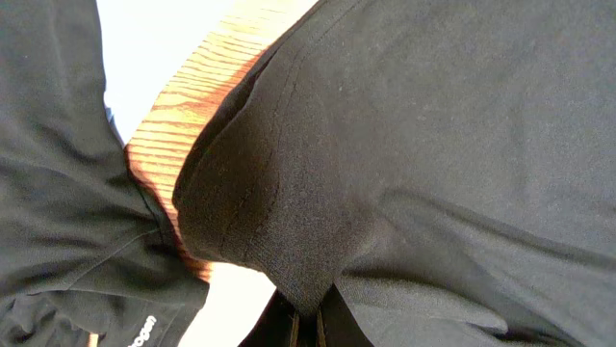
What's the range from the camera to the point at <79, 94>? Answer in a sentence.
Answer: The point at <79, 94> sits 22.6 cm from the camera.
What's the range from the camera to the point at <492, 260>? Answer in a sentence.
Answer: The point at <492, 260> sits 26.1 cm from the camera.
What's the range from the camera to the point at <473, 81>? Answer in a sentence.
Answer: The point at <473, 81> sits 24.5 cm from the camera.
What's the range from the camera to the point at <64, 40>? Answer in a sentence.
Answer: The point at <64, 40> sits 21.9 cm from the camera.
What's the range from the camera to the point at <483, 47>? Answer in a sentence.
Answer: The point at <483, 47> sits 24.1 cm from the camera.
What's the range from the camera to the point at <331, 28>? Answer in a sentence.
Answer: The point at <331, 28> sits 23.5 cm from the camera.
